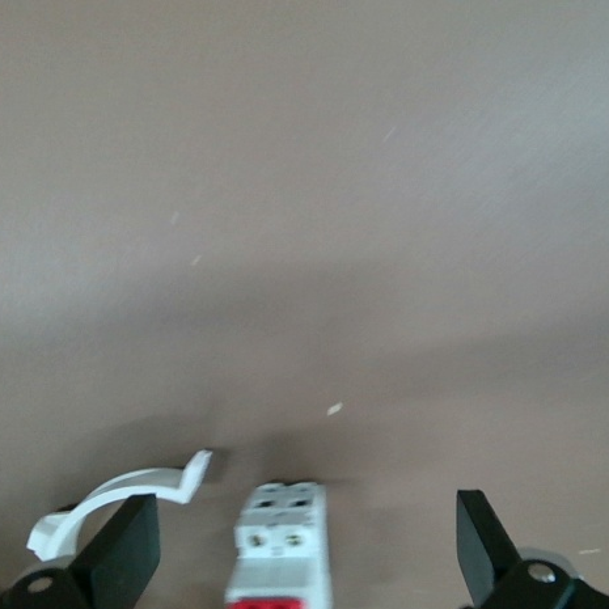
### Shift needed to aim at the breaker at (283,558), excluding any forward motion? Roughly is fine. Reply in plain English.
The alignment correction needed for the breaker at (283,558) in the gripper's own frame is 1 inch left and 2 inches down.

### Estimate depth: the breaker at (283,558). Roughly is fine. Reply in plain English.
The breaker at (283,558) appears at a camera distance of 9 inches.

